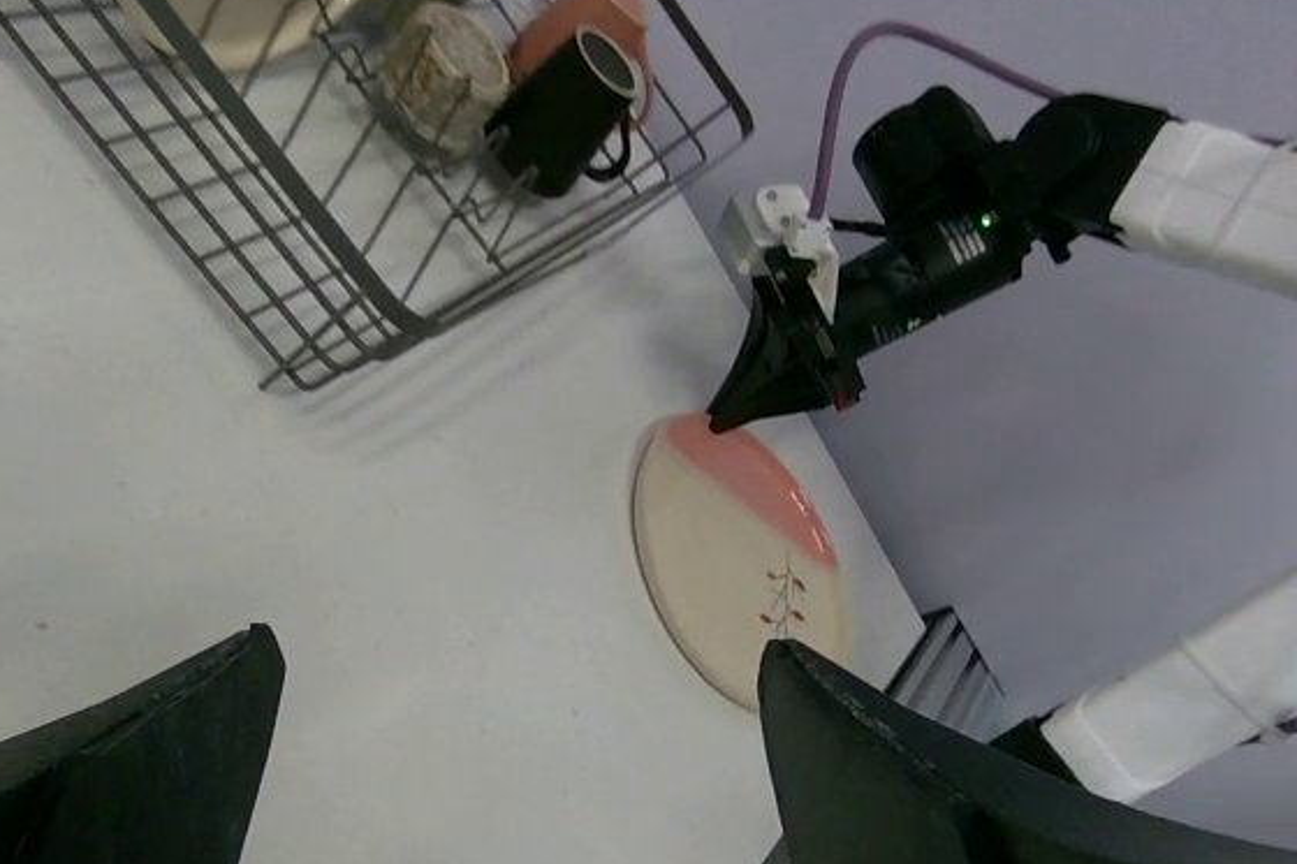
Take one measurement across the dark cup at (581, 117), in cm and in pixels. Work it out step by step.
Real span ≈ 9.7 cm
Edges: (519, 179), (636, 63)
Span in pixels = sqrt((636 - 519)^2 + (179 - 63)^2) = 165 px
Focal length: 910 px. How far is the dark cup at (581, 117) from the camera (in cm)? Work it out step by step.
Depth = focal length * real span / span in pixels = 910 * 9.7 / 165 = 53.5 cm
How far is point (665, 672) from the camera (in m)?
0.520
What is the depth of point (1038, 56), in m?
0.621
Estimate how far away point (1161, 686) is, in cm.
45.6
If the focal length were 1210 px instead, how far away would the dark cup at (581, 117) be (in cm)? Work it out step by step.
Depth = focal length * real span / span in pixels = 1210 * 9.7 / 165 = 71.1 cm
